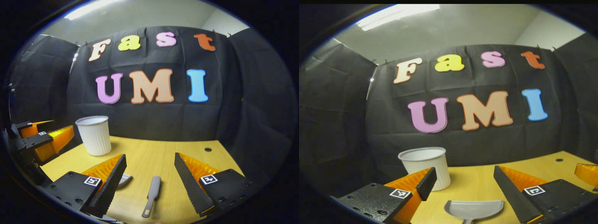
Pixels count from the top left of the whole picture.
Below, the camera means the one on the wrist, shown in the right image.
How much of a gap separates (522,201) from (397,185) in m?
0.11

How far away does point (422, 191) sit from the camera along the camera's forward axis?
0.09 meters

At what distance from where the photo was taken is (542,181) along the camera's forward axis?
6.7 centimetres

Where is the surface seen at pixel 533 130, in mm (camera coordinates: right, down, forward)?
(492, 117, 557)

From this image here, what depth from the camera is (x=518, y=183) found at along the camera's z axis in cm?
8.0

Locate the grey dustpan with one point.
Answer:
(473, 210)

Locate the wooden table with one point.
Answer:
[477, 182]

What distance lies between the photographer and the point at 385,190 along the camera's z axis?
6.7 cm

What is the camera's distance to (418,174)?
0.388 ft

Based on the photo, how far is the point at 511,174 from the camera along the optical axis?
9.9cm

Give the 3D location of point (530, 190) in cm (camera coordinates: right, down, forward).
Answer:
(5.8, 6.5, 5.4)

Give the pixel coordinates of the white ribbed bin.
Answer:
(425, 167)

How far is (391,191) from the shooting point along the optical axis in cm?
6.6

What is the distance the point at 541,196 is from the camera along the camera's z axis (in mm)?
41
